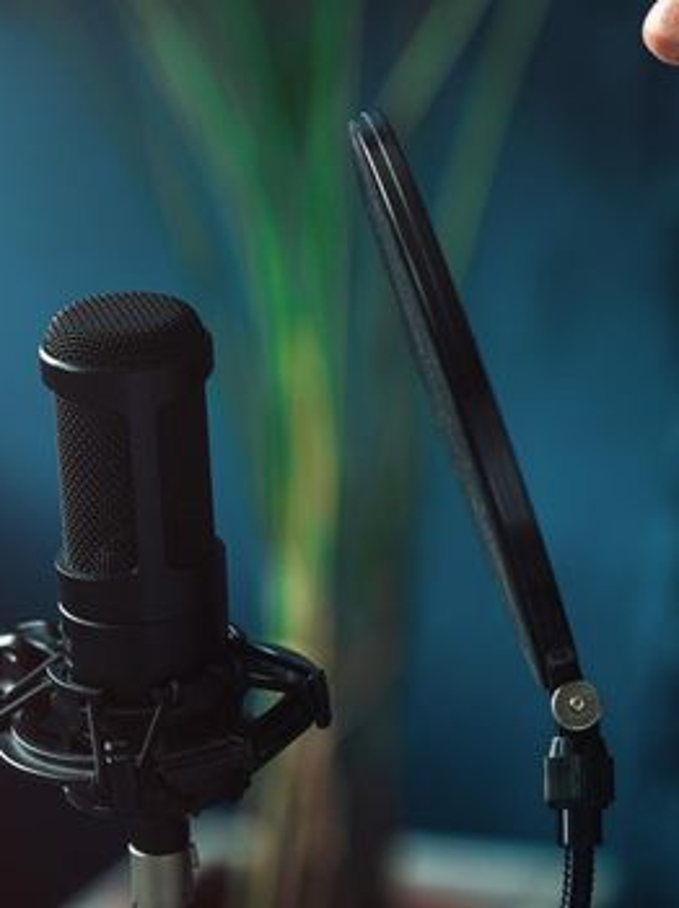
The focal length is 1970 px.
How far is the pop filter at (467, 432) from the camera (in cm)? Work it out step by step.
Opposite edges: (361, 114), (565, 684)
Real span ~ 23.1 cm
Span in the image = sqrt((565 - 361)**2 + (684 - 114)**2) = 605 px
Depth = focal length * real span / span in the image = 1970 * 23.1 / 605 = 75.2 cm
